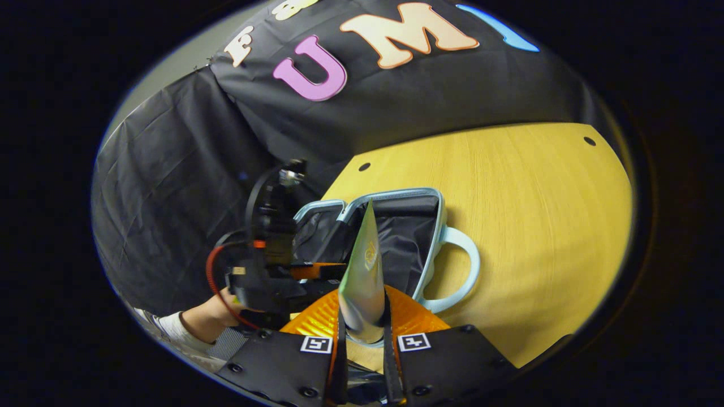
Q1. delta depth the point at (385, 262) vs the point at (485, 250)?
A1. 3.8 inches.

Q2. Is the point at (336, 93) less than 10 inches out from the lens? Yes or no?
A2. No.

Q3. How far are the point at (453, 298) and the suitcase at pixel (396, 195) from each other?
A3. 10.5 inches.

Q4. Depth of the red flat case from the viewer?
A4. I don't see a red flat case.

